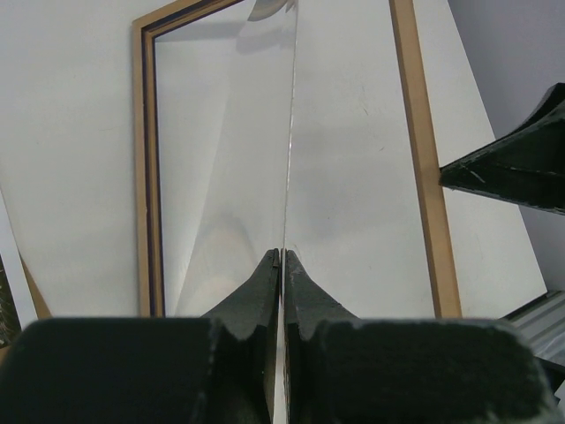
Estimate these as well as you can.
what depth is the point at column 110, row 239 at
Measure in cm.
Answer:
41.1
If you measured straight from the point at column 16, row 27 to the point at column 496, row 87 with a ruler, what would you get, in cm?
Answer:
80.6
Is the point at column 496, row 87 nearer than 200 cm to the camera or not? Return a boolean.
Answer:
True
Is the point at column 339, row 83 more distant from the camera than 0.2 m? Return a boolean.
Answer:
True
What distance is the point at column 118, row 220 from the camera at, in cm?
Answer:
41.8
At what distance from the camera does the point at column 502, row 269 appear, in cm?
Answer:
63.5
